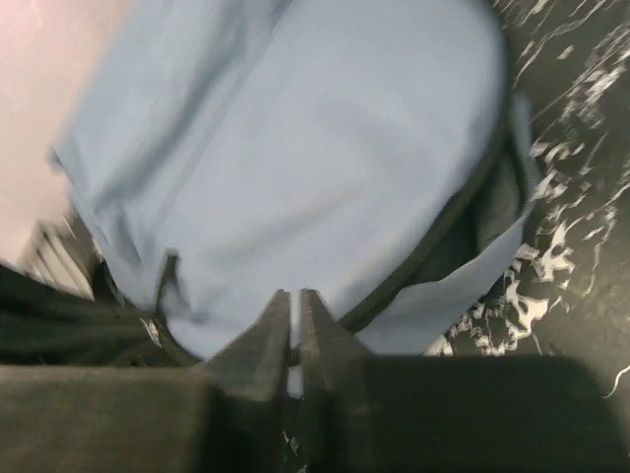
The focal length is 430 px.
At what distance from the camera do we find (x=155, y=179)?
0.30 metres

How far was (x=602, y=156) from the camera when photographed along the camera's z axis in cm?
28.4

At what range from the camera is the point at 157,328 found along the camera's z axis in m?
0.28

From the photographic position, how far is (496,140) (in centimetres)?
19.8

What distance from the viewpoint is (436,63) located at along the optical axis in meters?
0.22

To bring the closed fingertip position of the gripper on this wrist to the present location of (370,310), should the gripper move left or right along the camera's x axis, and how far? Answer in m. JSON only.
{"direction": "right", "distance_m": 0.034}

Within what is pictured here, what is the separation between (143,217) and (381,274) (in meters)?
0.19

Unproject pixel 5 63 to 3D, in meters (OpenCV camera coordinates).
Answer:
(-0.408, -0.228, 0.545)

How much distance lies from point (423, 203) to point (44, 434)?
0.19 meters

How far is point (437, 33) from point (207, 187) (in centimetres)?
16.2

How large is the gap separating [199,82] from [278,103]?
64 mm

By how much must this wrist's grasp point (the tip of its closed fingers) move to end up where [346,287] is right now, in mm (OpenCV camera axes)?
(22, 5, 64)

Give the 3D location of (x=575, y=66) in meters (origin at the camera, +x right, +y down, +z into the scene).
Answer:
(0.184, -0.120, 0.306)

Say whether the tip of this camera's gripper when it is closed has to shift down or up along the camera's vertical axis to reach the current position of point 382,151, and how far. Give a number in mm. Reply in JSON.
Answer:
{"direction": "up", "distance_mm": 63}

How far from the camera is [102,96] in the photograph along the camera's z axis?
12.69 inches

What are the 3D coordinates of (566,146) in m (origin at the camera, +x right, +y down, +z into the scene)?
(0.173, -0.062, 0.298)

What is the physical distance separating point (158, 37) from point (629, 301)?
0.35m

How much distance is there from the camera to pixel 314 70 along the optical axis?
249 mm

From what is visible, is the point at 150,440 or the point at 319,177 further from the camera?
the point at 319,177

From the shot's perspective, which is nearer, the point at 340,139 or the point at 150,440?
the point at 150,440

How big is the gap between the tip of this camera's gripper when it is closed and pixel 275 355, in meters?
0.06

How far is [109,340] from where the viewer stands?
275 mm

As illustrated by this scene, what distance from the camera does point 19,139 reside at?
0.59 meters

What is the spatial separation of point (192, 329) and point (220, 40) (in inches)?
7.32

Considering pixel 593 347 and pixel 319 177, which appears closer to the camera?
pixel 319 177

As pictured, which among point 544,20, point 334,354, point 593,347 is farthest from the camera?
point 544,20

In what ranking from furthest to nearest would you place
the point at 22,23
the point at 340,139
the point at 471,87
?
the point at 22,23 → the point at 340,139 → the point at 471,87
